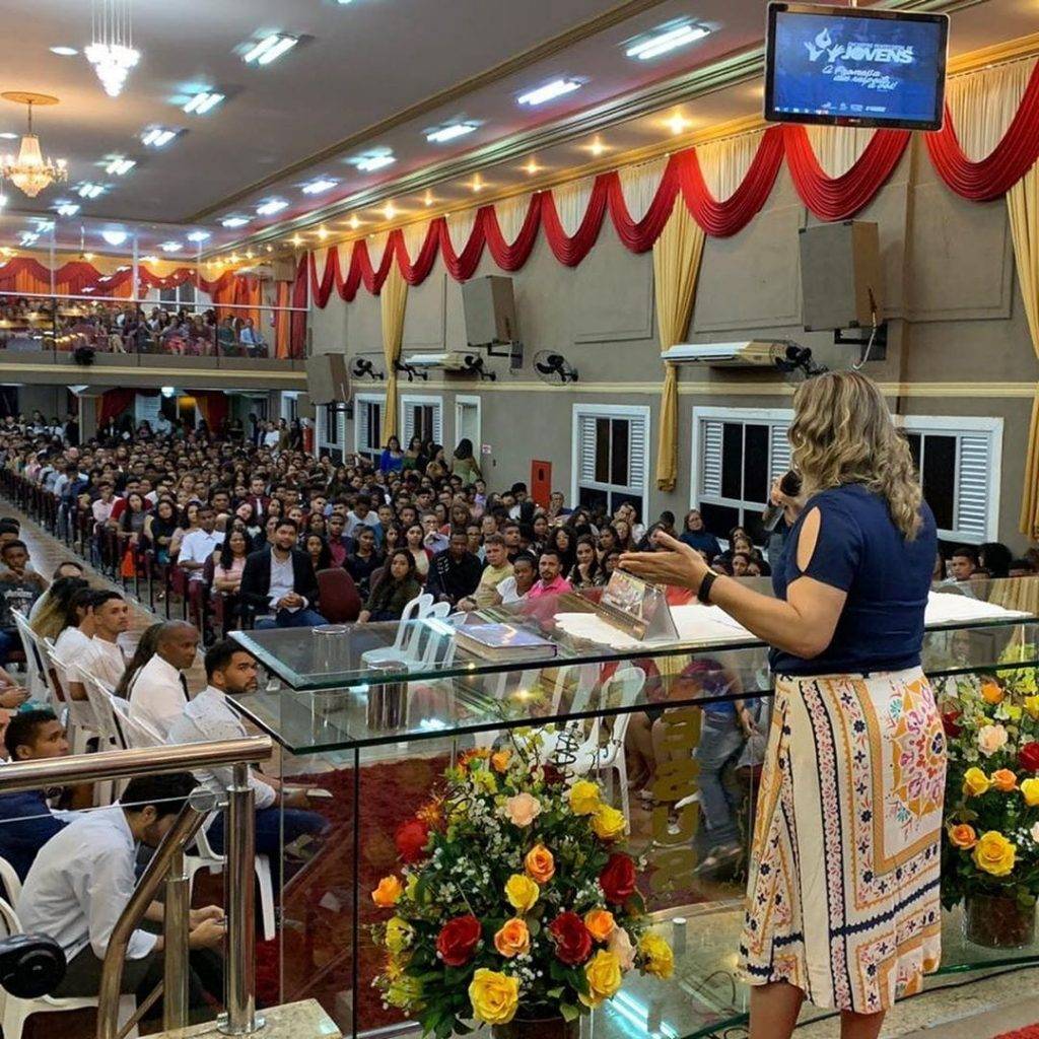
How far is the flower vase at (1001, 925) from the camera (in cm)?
297.9
